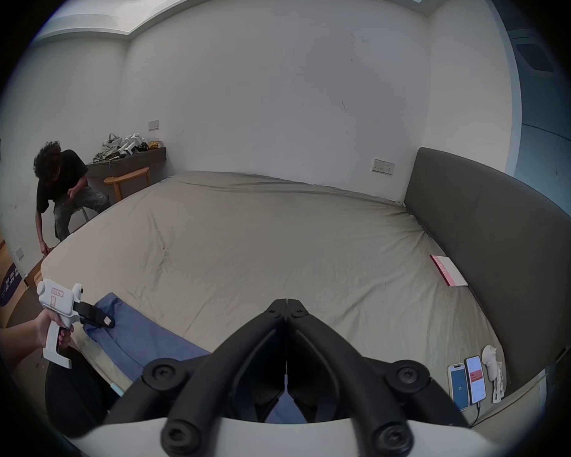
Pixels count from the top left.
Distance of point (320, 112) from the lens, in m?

1.09

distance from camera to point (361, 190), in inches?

52

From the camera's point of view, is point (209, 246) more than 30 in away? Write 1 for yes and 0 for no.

0

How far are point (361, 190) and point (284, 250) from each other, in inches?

39

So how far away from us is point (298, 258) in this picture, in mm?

605

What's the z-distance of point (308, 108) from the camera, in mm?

1092

